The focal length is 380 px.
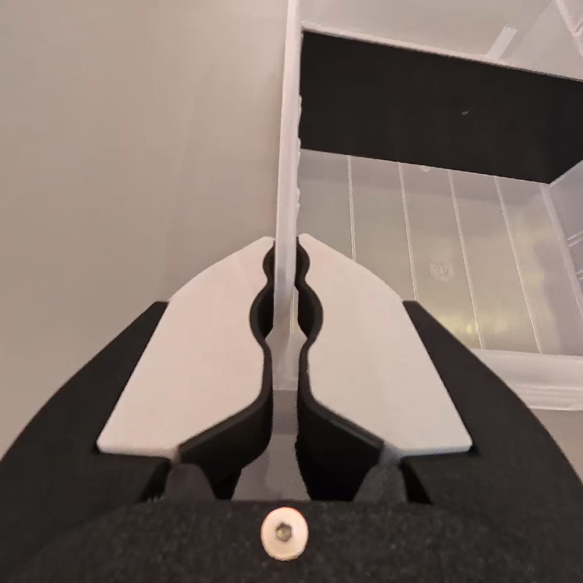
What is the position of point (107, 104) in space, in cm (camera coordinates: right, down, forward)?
(-11.4, -11.6, 22.7)

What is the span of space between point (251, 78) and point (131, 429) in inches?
10.09

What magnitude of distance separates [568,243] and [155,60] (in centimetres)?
29.4

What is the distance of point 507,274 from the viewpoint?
0.23 meters

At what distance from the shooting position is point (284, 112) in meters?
0.13

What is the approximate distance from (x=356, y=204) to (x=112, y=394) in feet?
0.61

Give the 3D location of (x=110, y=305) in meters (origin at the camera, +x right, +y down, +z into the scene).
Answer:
(-0.087, 0.006, 0.183)

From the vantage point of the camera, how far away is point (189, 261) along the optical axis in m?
0.20

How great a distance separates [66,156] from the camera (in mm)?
209

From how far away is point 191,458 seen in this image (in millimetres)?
65

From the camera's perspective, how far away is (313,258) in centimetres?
11.2

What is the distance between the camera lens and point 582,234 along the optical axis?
9.05 inches

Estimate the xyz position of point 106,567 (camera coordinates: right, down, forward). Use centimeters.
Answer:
(-2.2, 3.3, 4.8)

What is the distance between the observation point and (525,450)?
64mm

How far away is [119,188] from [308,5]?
205 millimetres

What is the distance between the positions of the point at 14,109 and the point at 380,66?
20.8 cm

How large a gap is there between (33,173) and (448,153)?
242 mm

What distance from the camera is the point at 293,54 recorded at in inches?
5.43
